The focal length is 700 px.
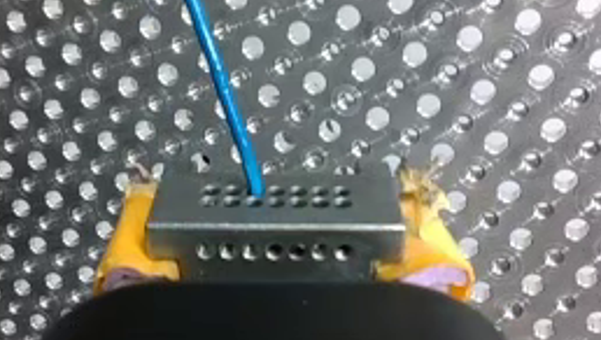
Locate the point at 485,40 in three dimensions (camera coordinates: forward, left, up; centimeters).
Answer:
(25.5, -6.7, 4.7)

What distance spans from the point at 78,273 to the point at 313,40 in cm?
17.0

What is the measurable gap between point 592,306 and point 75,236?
0.233 meters

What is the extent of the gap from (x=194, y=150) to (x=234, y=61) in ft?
0.147

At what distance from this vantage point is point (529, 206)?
273 millimetres

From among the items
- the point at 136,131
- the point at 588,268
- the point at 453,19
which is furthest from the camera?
the point at 136,131

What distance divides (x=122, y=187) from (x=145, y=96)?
47mm

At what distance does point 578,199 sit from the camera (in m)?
0.268

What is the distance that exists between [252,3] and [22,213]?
16.2cm

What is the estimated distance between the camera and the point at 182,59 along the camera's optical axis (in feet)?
0.943

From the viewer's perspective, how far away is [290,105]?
11.16 inches

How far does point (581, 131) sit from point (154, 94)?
0.170m

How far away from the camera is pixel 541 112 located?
0.852 ft

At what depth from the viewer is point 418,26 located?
0.851 ft

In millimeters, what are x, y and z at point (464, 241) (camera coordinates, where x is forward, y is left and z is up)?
(285, -66, -29)

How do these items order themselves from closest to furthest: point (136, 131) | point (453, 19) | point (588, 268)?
point (453, 19)
point (588, 268)
point (136, 131)

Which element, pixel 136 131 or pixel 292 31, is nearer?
pixel 292 31

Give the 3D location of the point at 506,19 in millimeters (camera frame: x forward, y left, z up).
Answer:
(251, -73, 53)

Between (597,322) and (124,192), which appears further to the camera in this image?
(124,192)

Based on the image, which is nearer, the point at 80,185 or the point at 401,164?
the point at 401,164

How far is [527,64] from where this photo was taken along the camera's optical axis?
0.254 metres

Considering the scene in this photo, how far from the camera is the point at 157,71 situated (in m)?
0.293

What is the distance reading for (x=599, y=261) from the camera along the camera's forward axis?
0.274 metres
